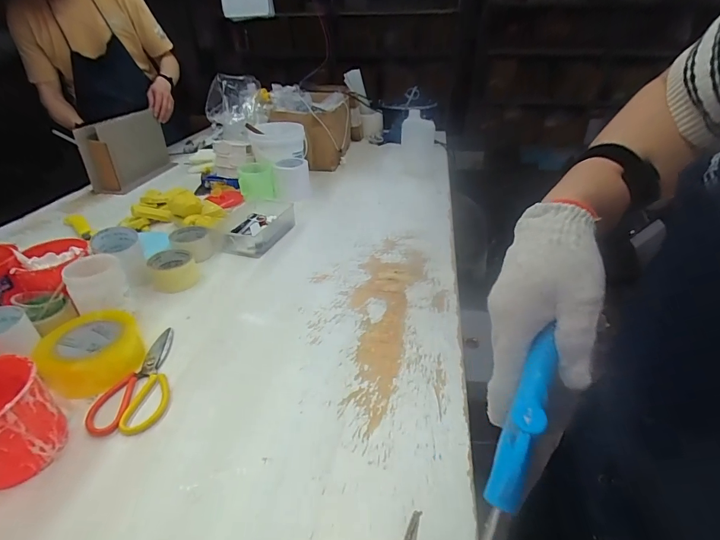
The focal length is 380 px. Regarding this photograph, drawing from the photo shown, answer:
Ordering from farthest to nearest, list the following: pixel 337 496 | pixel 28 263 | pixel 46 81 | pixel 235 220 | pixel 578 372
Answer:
pixel 46 81 > pixel 235 220 > pixel 28 263 > pixel 337 496 > pixel 578 372

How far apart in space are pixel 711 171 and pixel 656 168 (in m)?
0.178

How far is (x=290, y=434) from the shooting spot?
502 mm

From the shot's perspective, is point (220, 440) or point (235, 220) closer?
point (220, 440)

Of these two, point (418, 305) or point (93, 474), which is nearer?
point (93, 474)

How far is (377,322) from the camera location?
0.687m

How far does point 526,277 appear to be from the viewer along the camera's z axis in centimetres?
26.9

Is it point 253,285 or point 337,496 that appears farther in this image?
point 253,285

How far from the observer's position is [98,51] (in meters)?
1.369

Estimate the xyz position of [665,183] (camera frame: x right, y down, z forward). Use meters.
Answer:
(0.262, -0.074, 0.327)

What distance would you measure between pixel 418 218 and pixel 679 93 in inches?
36.63

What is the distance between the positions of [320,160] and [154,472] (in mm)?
1139

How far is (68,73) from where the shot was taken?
1.389 metres

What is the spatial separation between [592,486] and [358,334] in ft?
1.274

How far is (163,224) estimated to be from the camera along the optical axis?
1021mm

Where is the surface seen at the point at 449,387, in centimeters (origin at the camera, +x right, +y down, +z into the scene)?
(13.3, 17.4, 56.4)

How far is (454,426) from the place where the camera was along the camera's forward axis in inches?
20.06

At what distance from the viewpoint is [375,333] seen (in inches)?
26.24

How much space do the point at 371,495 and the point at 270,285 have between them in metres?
0.467

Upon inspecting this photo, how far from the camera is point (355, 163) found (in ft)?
4.838

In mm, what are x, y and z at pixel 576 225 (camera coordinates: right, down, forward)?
(154, -31, 270)

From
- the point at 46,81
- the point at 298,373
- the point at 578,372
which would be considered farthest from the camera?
the point at 46,81

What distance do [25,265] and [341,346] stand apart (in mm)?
572
